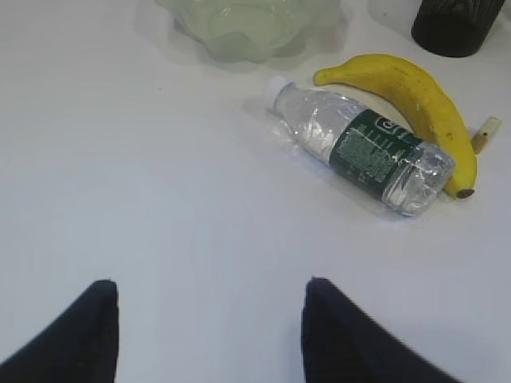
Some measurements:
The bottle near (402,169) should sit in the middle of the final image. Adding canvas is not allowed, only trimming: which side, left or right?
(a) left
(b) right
a
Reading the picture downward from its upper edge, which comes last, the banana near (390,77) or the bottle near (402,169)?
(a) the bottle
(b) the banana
a
